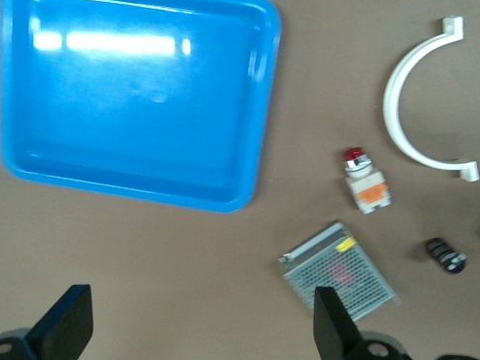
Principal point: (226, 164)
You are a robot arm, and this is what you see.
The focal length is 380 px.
What is the position of the capacitor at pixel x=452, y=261 relative to the gripper's fingertip point, as x, y, z in m with camera axes x right, y up, z backward? (0.285, -0.057, -0.292)
